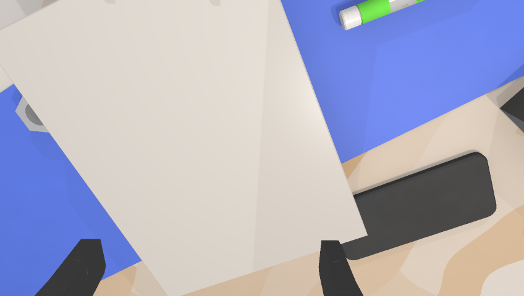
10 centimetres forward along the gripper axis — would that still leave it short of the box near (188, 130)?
Yes.
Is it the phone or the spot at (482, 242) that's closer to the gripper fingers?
The phone — that one's closer.
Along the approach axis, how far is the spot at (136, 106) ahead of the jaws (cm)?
Looks like 15.5 centimetres.
